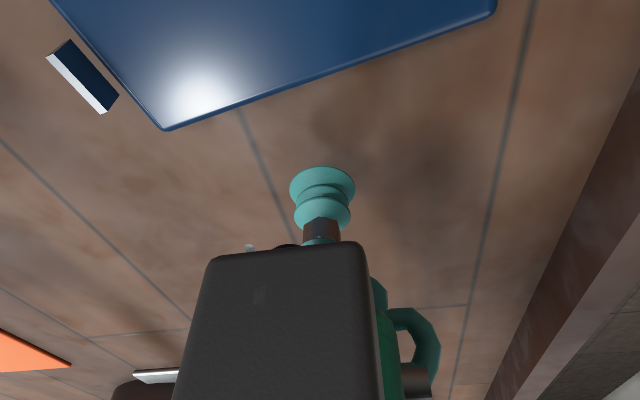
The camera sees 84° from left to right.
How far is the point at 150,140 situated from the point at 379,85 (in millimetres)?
93

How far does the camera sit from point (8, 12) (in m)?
0.109

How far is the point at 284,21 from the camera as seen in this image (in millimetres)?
103

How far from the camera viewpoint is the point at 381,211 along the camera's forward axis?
6.93 inches

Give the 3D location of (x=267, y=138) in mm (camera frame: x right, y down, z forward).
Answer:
(-21, -25, 144)

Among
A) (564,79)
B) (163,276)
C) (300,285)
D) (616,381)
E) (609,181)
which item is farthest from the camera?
(616,381)

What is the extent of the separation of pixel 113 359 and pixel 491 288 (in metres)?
0.326

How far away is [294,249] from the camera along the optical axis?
2.67 inches

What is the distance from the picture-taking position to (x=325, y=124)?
0.139 m

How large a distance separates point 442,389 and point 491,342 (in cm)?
13.1

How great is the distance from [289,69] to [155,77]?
44 millimetres

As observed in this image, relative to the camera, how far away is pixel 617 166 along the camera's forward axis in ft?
0.456

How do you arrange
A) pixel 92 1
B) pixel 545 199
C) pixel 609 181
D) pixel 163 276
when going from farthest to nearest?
pixel 163 276
pixel 545 199
pixel 609 181
pixel 92 1

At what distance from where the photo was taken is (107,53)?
11.0 cm

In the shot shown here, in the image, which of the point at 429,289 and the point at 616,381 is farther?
the point at 616,381

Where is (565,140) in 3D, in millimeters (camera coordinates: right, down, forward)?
(99, -24, 144)

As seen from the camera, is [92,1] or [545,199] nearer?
[92,1]

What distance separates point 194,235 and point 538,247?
7.40 inches

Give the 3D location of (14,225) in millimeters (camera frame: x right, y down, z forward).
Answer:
(-158, 13, 185)

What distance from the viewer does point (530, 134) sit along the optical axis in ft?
0.466

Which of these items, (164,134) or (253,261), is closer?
(253,261)

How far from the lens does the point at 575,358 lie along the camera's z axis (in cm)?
252.3

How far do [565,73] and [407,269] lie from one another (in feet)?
0.423
